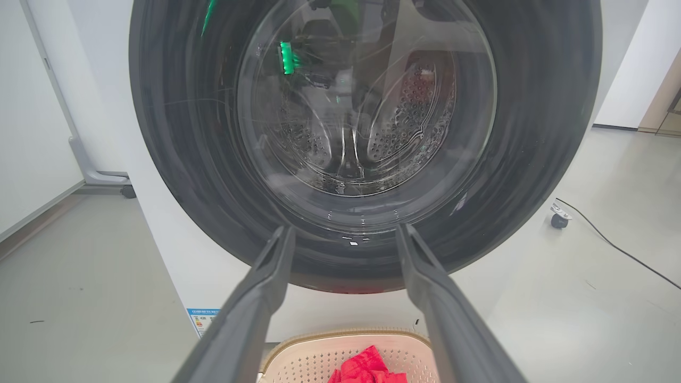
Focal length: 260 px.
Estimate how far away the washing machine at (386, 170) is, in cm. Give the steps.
True span ≈ 50.5 cm
Endpoints: (127, 170), (565, 170)
Apparent span = 565 − 127 = 438 px
Depth = focal length × true span ÷ apparent span = 260 × 50.5 ÷ 438 = 30.0 cm
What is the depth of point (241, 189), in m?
0.306
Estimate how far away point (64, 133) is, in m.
0.716
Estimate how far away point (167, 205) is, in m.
0.320
